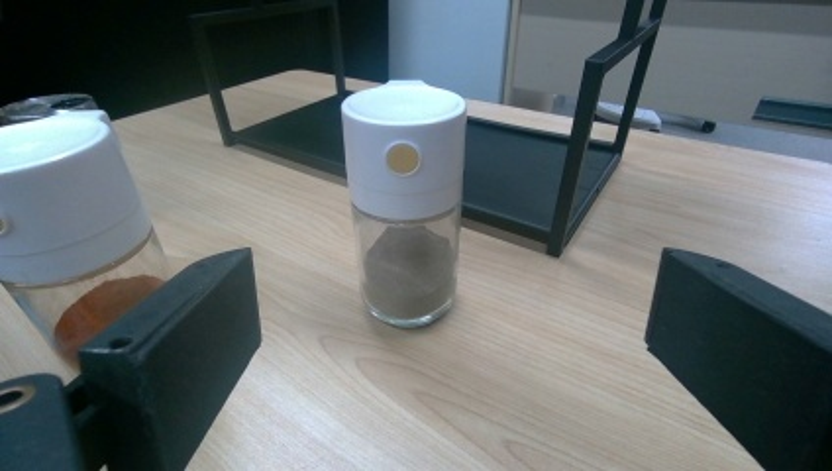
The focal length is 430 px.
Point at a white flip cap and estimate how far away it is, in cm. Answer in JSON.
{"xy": [403, 116], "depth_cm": 20.5}
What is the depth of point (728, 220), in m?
0.387
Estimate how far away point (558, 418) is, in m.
0.222
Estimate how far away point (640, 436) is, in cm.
21.4
